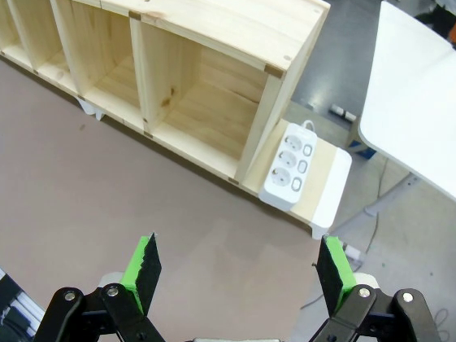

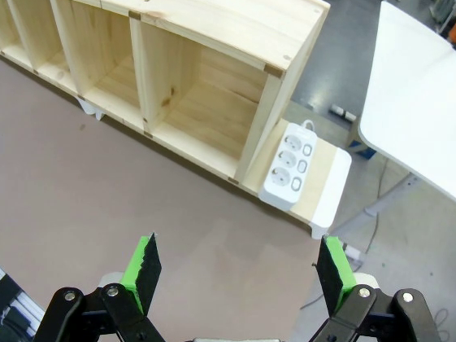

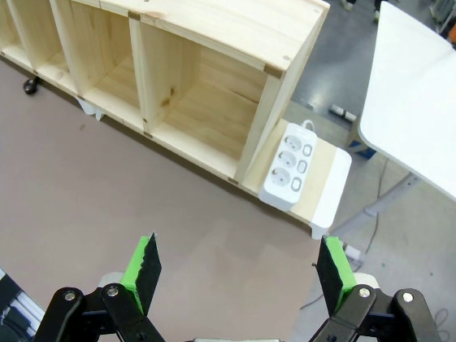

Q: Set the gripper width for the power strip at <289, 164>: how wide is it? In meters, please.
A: Best guess: 0.069 m.
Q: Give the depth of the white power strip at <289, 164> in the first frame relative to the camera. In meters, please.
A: That's 0.545 m.
